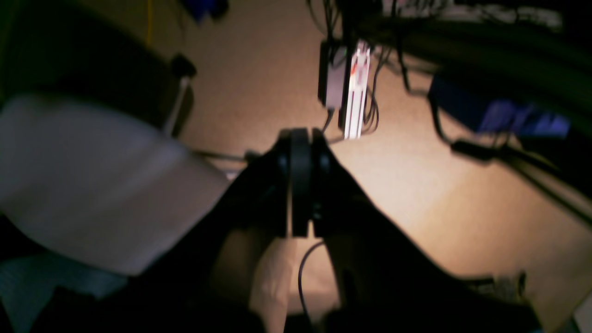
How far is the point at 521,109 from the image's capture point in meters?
0.228

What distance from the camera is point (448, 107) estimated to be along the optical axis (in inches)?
11.56

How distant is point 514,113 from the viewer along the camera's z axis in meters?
0.230

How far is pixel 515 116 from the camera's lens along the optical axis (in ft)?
0.760
